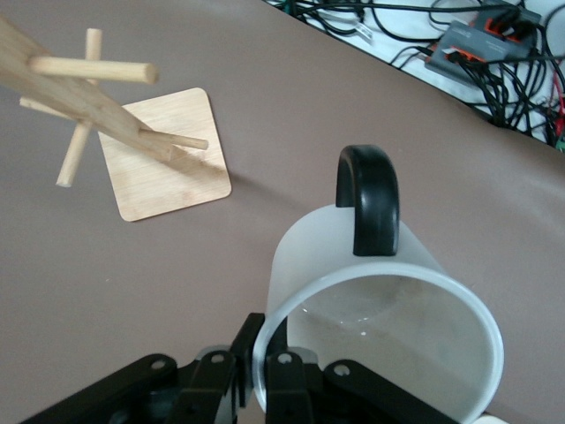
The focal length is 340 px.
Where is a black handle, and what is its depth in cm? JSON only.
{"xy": [367, 185], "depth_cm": 13.0}
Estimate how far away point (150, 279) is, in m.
0.49
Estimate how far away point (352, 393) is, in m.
0.10
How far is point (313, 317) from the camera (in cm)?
21.7
